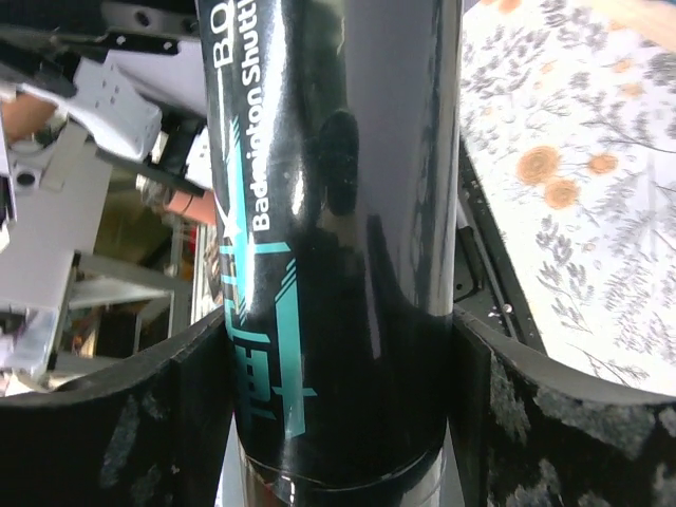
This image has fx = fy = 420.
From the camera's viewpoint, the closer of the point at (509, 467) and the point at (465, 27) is the point at (509, 467).
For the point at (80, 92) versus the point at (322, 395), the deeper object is the point at (80, 92).
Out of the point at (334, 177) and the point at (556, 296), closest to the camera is the point at (334, 177).
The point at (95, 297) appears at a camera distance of 2338 mm.
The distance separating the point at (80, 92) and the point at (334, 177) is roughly 310 mm.
